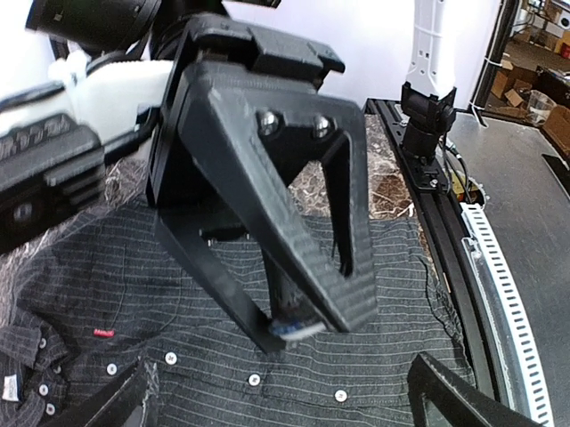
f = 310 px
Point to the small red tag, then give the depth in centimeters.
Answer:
(104, 333), 28.7 cm
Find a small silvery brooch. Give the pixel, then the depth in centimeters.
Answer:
can't see any small silvery brooch
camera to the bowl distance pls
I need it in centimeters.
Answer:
not found
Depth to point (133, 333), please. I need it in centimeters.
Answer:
28.5 cm
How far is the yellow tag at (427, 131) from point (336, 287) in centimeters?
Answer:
yellow tag not found
